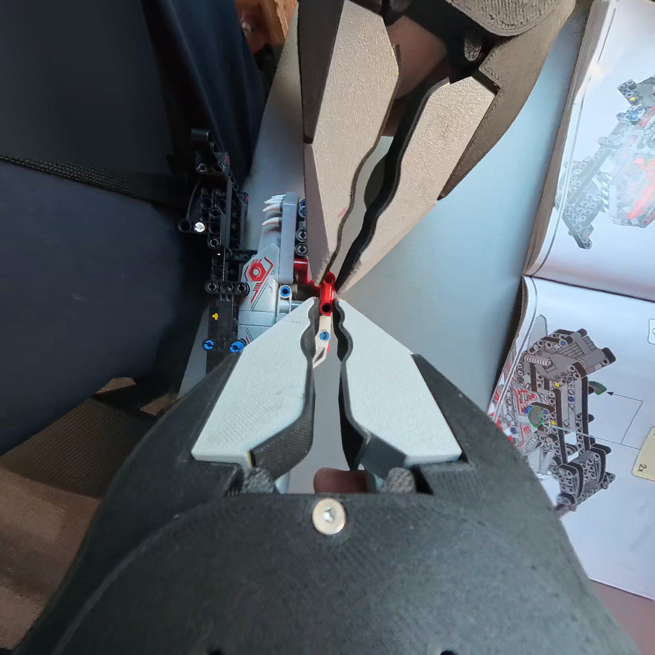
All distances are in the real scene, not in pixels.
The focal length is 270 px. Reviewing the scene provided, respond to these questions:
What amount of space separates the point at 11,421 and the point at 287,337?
13.4cm

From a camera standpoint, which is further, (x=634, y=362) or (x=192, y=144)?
(x=634, y=362)

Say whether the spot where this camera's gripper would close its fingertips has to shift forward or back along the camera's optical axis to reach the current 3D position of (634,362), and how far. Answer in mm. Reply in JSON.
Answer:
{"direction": "forward", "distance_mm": 19}

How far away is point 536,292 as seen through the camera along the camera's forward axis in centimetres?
18.2

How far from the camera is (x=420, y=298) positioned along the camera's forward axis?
0.668 feet

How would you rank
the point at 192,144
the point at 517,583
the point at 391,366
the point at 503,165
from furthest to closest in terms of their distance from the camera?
1. the point at 503,165
2. the point at 192,144
3. the point at 391,366
4. the point at 517,583

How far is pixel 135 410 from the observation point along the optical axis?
280 mm

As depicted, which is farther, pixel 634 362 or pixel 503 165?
pixel 503 165

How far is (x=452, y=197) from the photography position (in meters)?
0.20

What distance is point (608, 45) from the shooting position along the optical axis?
0.595 ft

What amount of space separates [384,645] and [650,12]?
35.4 cm

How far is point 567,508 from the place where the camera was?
187 millimetres

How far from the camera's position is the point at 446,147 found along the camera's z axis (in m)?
0.11

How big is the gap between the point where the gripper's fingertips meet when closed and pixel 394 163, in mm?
72

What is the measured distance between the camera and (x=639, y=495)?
18.2cm

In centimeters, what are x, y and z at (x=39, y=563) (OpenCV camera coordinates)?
(-105.3, 86.1, 100.4)

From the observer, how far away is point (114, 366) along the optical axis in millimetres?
160

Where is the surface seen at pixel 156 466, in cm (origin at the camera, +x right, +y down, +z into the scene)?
(-3.8, 3.1, 6.1)

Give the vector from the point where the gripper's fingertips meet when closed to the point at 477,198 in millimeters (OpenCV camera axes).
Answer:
(110, -80, 48)

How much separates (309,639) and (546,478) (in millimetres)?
224

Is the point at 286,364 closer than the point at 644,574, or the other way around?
the point at 286,364

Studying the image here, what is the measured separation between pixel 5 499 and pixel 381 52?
1710 mm

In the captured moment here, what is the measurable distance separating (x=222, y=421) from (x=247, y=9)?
1.16 meters

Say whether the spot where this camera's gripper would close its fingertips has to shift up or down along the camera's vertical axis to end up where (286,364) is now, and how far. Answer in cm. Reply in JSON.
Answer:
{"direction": "down", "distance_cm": 2.6}

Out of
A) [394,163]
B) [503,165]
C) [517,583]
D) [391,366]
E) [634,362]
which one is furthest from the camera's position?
[503,165]

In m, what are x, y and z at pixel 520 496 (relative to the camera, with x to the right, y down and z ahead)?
(0.040, 0.035, 0.057)
